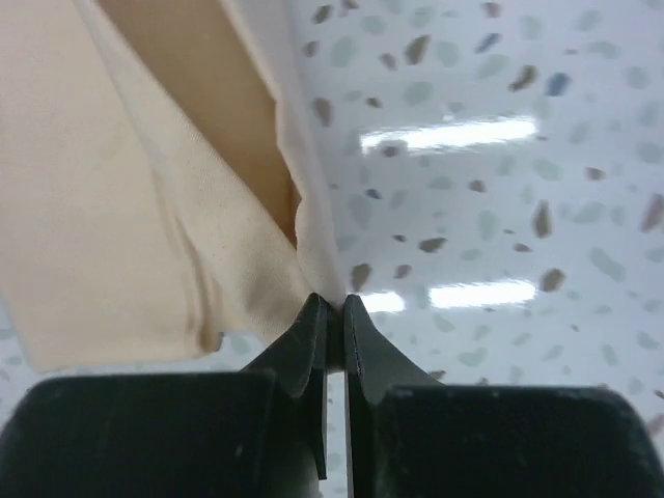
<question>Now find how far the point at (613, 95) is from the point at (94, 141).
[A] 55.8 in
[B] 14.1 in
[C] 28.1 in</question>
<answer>B</answer>
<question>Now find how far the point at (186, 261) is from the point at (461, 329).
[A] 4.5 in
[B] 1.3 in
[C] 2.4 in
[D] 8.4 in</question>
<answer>D</answer>
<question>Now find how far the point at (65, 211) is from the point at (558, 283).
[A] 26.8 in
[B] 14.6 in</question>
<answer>B</answer>
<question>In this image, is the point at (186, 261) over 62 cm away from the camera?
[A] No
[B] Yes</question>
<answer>A</answer>
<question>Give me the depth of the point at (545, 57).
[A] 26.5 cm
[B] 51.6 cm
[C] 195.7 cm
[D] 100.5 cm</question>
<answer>A</answer>
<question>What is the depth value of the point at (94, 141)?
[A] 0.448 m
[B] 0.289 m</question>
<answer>B</answer>
